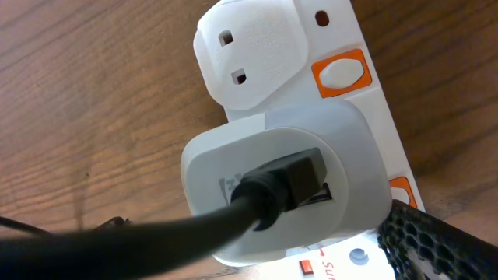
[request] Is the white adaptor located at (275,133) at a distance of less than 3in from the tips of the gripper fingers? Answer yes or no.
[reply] Yes
